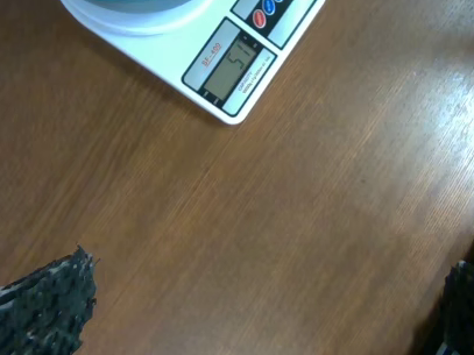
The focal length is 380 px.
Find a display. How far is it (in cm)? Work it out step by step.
Pixel: (221, 82)
Edges: (213, 93), (247, 46)
Apparent span = sqrt((247 - 213)**2 + (93 - 46)**2) = 58 px
True span ~ 5.0 cm
Distance = focal length * true span / apparent span = 380 * 5.0 / 58 = 32.8 cm
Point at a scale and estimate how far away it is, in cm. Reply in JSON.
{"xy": [213, 44], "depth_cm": 31.8}
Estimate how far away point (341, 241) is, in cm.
34.9
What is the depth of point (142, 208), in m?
0.325
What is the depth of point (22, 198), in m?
0.313
